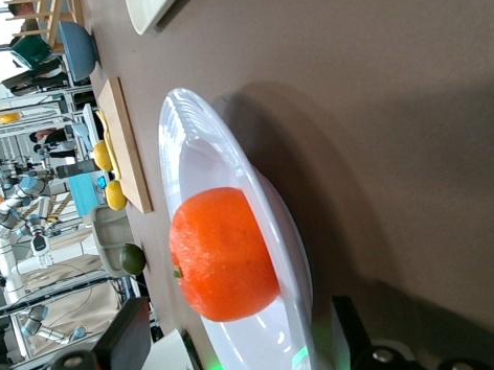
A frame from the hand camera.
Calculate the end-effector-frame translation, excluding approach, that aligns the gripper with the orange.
Left 0.009 m, up 0.002 m.
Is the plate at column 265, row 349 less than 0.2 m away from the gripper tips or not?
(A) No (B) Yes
(B) Yes
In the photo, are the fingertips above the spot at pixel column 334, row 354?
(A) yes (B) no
(A) yes
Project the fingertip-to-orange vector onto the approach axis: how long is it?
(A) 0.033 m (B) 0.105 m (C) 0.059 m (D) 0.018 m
(A) 0.033 m
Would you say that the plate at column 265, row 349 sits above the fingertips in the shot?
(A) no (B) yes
(A) no
